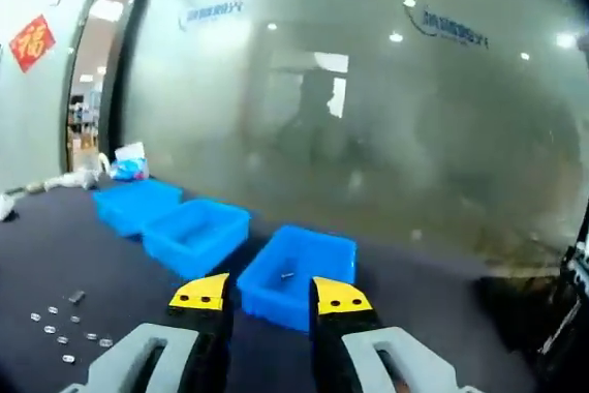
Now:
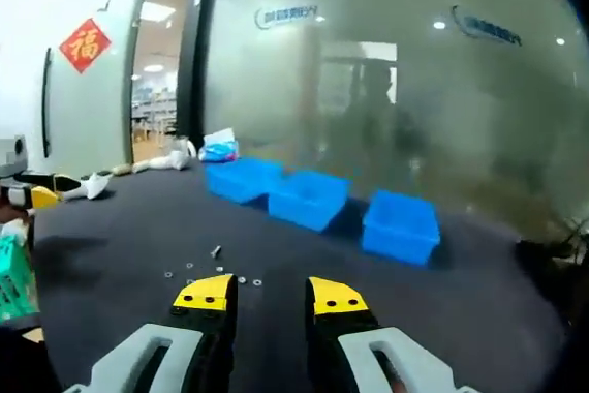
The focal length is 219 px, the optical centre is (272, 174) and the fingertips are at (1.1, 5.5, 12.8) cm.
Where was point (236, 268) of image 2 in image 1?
[93, 320]
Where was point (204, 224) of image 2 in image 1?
[79, 262]
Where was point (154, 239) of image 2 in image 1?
[33, 275]
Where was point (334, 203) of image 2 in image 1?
[229, 240]
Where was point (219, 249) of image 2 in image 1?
[82, 295]
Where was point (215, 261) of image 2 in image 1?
[75, 308]
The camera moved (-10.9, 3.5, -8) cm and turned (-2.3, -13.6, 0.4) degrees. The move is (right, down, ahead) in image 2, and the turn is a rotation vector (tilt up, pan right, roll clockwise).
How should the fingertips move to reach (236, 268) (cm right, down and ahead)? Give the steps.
Same point in image 1: (93, 320)
Lens distortion: too large to triangulate
Depth by eye ≈ 25.6 cm
Right of the camera ≈ -4.6 cm
Down from the camera ≈ 11.9 cm
Offset = (right, down, depth) - fingertips = (-4.6, 11.9, 25.6) - (1.1, 5.5, 12.8) = (-5.7, 6.4, 12.8) cm
Is that point where the fingertips would close? no
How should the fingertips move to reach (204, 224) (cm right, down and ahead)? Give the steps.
Same point in image 1: (79, 262)
Lens distortion: too large to triangulate
Depth by eye ≈ 34.9 cm
Right of the camera ≈ -11.5 cm
Down from the camera ≈ 8.5 cm
Offset = (right, down, depth) - fingertips = (-11.5, 8.5, 34.9) - (1.1, 5.5, 12.8) = (-12.6, 3.0, 22.1) cm
Is that point where the fingertips would close? no
